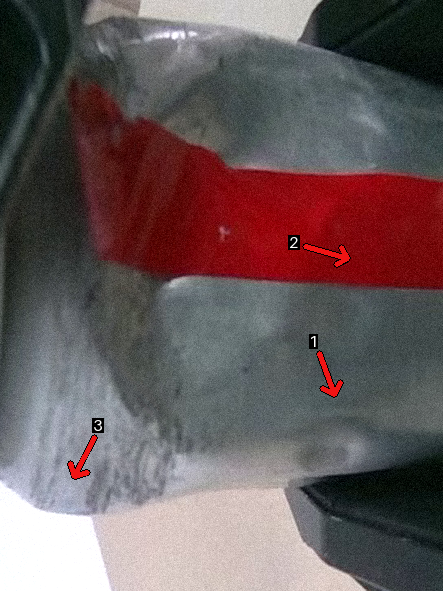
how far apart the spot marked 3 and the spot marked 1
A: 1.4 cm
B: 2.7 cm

B

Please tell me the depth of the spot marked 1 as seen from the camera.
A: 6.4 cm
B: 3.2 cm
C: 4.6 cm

A

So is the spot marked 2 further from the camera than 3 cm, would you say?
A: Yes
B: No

A

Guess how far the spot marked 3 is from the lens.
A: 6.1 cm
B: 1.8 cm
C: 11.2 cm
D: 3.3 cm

A

